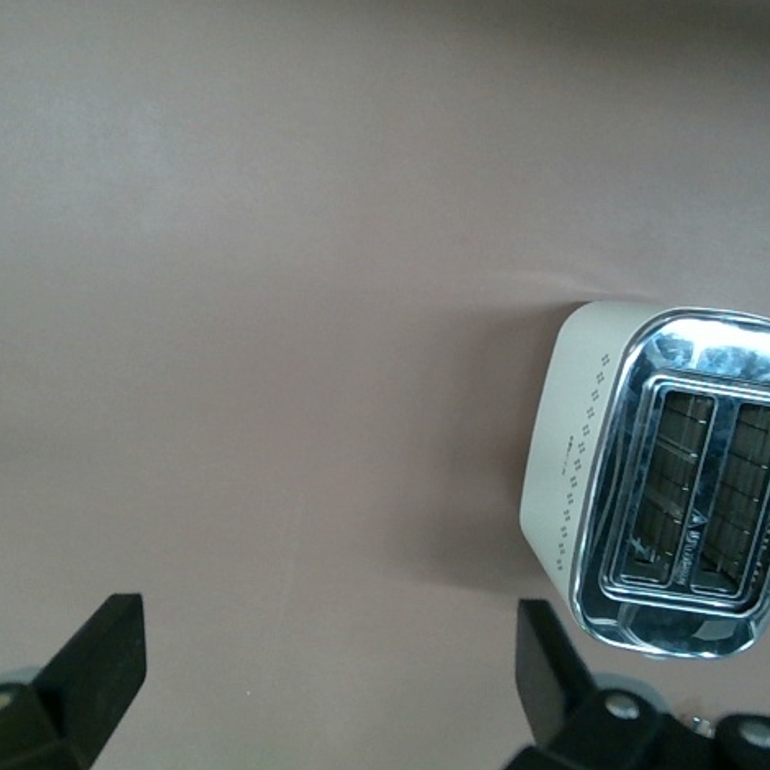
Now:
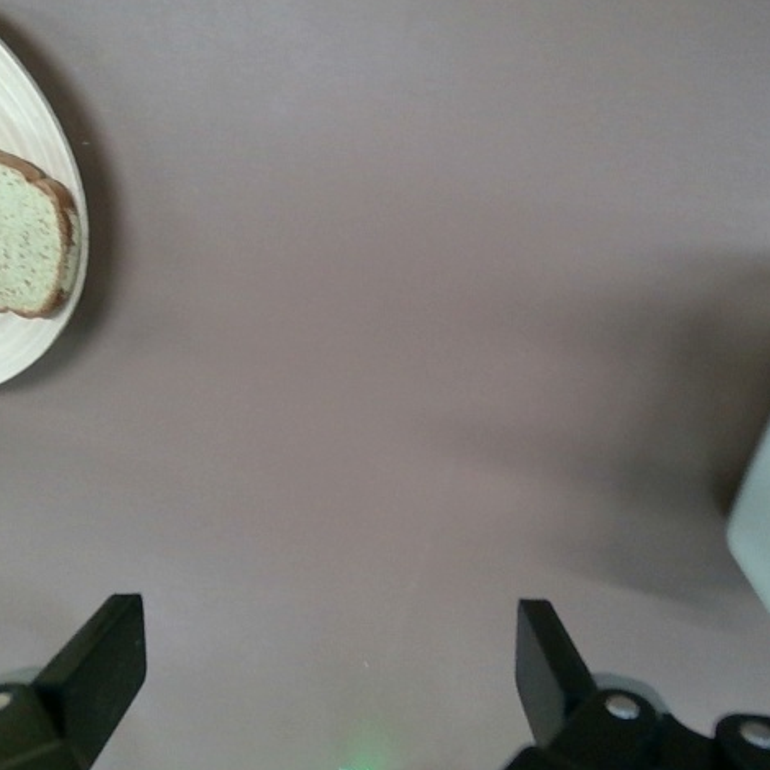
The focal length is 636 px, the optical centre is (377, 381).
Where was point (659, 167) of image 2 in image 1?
[425, 252]
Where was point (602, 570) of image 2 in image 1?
[435, 571]
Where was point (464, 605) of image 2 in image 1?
[328, 619]
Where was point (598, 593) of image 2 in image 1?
[436, 593]
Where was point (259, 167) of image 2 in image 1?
[134, 266]
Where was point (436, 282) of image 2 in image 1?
[276, 344]
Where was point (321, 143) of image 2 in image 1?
[181, 246]
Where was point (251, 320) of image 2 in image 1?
[132, 385]
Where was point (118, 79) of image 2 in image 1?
[22, 206]
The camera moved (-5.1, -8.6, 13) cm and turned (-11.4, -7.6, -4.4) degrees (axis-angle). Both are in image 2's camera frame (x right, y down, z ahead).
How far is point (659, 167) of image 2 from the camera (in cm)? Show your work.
In image 1: (425, 252)
Lens distortion: small
With the camera's turn undone = (425, 252) rotated by (11.4, 7.6, 4.4) degrees = (533, 116)
Shift in x = 533 - 659 = -126 px
Pixels from centre = 533 - 377 = 156 px
Depth = (focal length · move right - pixels from centre · move ahead) / shift = (636 · (-5.1) - 156 · 13) / (-126) = (-3243.6 - 2028) / (-126) = -5271.6 / (-126) = 41.8 cm
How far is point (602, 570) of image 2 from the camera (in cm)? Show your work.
In image 1: (435, 571)
Lens distortion: small
With the camera's turn undone = (435, 571) rotated by (11.4, 7.6, 4.4) degrees = (508, 448)
Shift in y = 448 - 570 = -122 px
Pixels from centre = 448 - 381 = 67 px
Depth = (focal length · move down - pixels from centre · move ahead) / shift = (636 · (-8.6) - 67 · 13) / (-122) = (-5469.6 - 871) / (-122) = -6340.6 / (-122) = 52.0 cm
